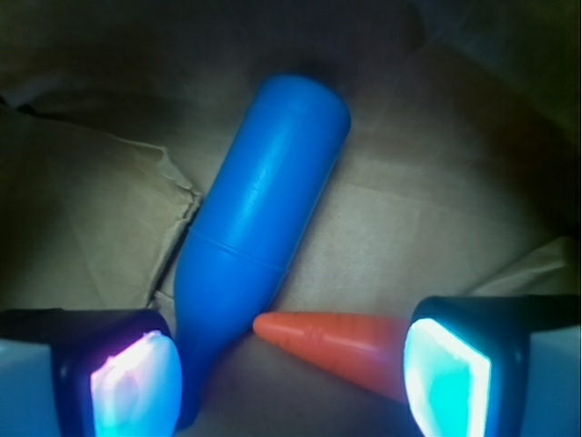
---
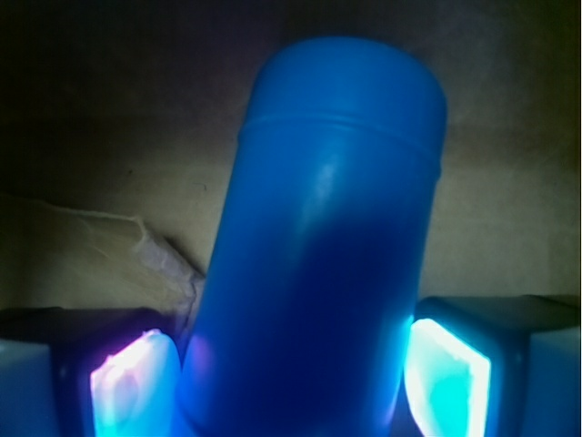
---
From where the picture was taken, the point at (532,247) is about 7cm away.
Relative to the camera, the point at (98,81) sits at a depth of 7cm.
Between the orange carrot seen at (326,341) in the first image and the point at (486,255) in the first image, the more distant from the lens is the point at (486,255) in the first image.
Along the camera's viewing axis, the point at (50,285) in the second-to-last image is 11cm out.
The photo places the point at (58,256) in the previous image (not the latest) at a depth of 11cm.
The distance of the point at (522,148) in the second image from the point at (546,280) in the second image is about 3cm.
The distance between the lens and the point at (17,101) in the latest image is 7cm.
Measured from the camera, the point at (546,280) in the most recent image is 7cm away.
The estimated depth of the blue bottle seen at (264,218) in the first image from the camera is 8cm.
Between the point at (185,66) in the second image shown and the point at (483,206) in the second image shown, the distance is 8cm.
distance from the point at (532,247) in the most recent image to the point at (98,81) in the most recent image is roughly 11cm
